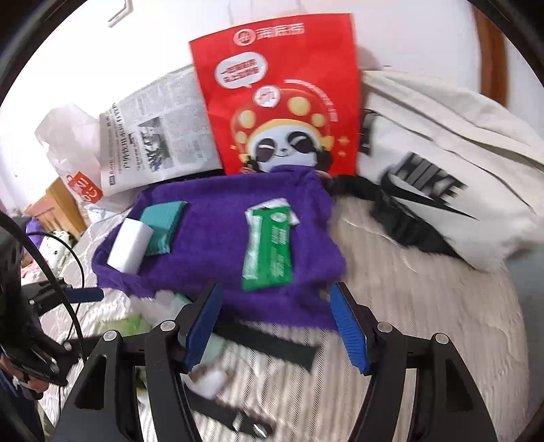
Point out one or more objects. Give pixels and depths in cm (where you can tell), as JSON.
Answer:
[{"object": "teal sponge", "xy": [162, 224], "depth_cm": 30.3}, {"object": "green packet", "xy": [269, 248], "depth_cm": 25.0}, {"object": "buckled band", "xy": [238, 422]}, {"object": "purple towel", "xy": [211, 238], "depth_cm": 28.7}, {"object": "white printed tote", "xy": [442, 170], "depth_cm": 17.5}, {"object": "black strap", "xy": [269, 347], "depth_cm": 17.5}]

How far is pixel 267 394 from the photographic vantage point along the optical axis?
14.6 cm

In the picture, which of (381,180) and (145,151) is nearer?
(381,180)

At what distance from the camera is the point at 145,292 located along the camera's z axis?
22.0cm

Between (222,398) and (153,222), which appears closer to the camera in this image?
(222,398)

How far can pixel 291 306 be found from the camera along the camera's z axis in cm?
17.3

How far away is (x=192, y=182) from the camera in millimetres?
351

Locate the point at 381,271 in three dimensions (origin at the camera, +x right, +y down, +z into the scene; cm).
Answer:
(12.1, 4.7, 21.5)

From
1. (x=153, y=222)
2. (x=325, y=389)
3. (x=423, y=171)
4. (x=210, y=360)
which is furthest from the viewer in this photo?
(x=153, y=222)

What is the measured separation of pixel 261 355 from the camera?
0.173 m

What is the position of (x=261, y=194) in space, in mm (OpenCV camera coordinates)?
(-24, -58, 332)

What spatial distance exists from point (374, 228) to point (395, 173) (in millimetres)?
80

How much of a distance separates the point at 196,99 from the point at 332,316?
348 millimetres

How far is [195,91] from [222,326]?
1.071ft

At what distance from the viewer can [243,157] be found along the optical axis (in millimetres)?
324

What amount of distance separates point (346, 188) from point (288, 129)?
0.127 meters

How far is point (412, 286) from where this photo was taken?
0.633 ft

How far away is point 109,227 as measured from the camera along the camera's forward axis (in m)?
0.381
